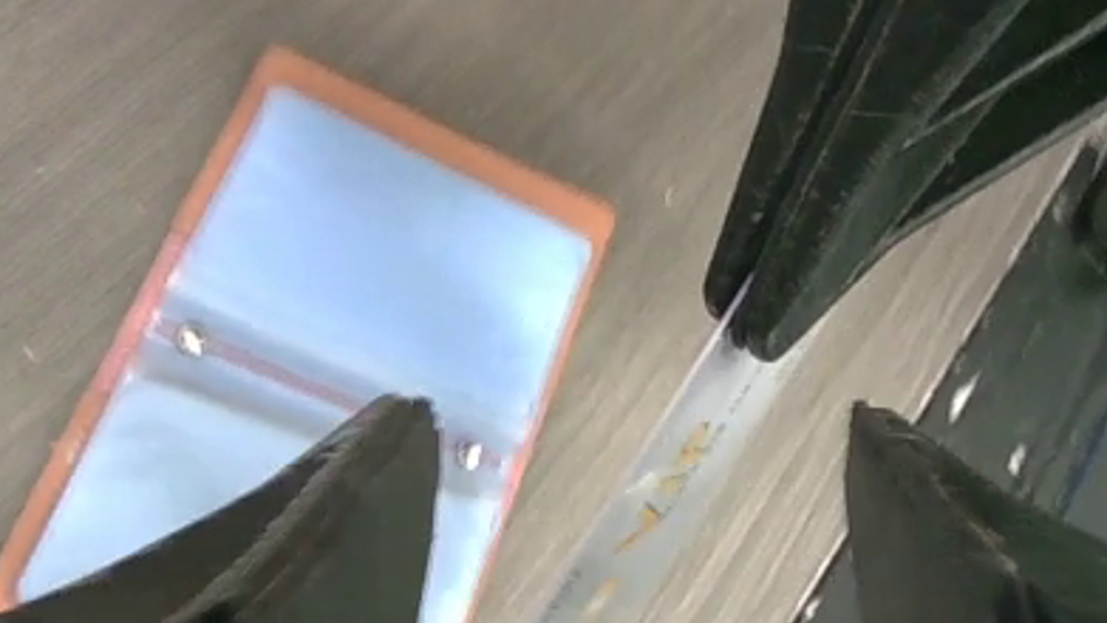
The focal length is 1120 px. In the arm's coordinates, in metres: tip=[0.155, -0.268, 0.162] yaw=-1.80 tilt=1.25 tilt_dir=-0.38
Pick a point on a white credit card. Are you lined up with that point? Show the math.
White credit card: at (680, 437)
Where the gripper would land if it went straight down: (405, 546)
Gap right in the image ≈ 0.020 m
Gap up in the image ≈ 0.006 m
Image right, in the arm's axes = (cos(yaw), sin(yaw)) = (cos(-1.80), sin(-1.80)) = (-0.227, -0.974)
Image up, in the arm's axes = (-sin(yaw), cos(yaw)) = (0.974, -0.227)
Move = gap right × image right + gap up × image up = 0.020 × (-0.227, -0.974) + 0.006 × (0.974, -0.227) = (0.001, -0.021) m
Target = tip + move = (0.155, -0.268) + (0.001, -0.021) = (0.156, -0.289) m
Distance to move = √(0.001² + (-0.021)²) = 0.021 m
Lined up (within 0.02 m)? 0.021 ≥ 0.02, so no
